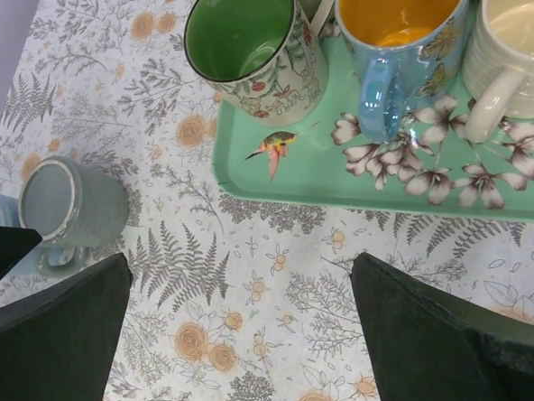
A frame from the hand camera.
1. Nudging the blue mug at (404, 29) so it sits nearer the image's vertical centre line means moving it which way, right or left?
left
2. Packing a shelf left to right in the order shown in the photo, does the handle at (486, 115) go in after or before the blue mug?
after
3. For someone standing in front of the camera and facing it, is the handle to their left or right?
left
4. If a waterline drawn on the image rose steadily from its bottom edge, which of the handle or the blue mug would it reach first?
the handle
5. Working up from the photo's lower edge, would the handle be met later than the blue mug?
no
